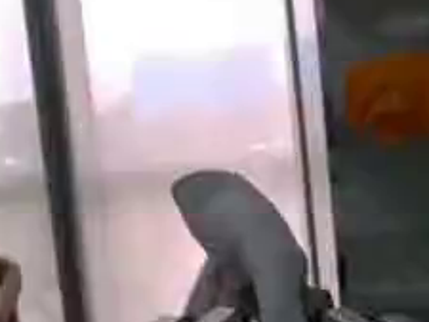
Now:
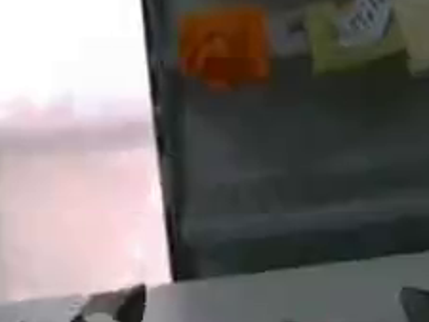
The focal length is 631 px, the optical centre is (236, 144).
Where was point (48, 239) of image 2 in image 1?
[168, 279]
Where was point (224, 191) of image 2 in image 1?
[370, 243]
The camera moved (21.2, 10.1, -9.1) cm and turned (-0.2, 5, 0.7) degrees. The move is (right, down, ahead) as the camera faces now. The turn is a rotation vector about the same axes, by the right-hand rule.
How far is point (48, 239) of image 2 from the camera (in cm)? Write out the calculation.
Same point in image 1: (168, 279)
Lens distortion: small
With the camera's turn undone = (168, 279) rotated by (0.2, -5, -0.7) degrees = (113, 280)
Shift in x = 113 − 48 = 65 px
Pixels from centre = 113 − 236 = -123 px
Depth = (focal length × move right − pixels from centre × move ahead) / shift = (631 × 21.2 − (-123) × (-9.1)) / 65 = (13377.2 − 1119.3) / 65 = 12257.9 / 65 = 188.6 cm
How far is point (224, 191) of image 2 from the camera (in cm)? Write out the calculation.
Same point in image 1: (370, 243)
Lens distortion: small
With the camera's turn undone = (370, 243) rotated by (0.2, -5, -0.7) degrees = (314, 238)
Shift in x = 314 − 224 = 90 px
Pixels from centre = 314 − 236 = 78 px
Depth = (focal length × move right − pixels from centre × move ahead) / shift = (631 × 21.2 − 78 × (-9.1)) / 90 = (13377.2 − (-709.8)) / 90 = 14087 / 90 = 156.5 cm
